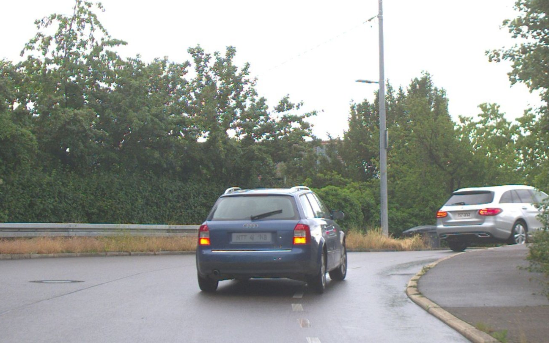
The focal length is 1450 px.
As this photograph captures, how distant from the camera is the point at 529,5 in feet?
72.0

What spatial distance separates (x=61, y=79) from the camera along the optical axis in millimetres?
40063

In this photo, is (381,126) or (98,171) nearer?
(98,171)

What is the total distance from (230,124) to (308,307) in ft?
88.2

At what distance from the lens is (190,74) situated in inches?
1647

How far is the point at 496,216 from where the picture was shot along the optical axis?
1246 inches

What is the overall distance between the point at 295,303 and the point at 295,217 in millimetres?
1437

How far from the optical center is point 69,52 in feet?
129

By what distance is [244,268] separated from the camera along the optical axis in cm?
1884

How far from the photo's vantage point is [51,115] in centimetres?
3993

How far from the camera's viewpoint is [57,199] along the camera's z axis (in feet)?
121

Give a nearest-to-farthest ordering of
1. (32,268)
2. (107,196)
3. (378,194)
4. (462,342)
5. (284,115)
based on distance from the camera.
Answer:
(462,342)
(32,268)
(107,196)
(284,115)
(378,194)

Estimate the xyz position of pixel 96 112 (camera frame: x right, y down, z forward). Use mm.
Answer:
(-4596, -1522, 37330)

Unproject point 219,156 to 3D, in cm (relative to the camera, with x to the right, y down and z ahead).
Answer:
(-159, -44, 4193)

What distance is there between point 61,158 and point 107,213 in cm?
249

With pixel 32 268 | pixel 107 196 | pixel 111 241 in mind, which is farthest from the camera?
pixel 107 196

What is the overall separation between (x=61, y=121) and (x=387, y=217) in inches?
484

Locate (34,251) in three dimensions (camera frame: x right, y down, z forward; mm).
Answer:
(-5172, 1698, 31088)

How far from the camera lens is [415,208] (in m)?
47.8

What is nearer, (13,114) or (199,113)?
(13,114)

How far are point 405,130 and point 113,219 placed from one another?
42.4 feet

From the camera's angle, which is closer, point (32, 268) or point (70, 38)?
point (32, 268)

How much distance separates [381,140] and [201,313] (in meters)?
36.9
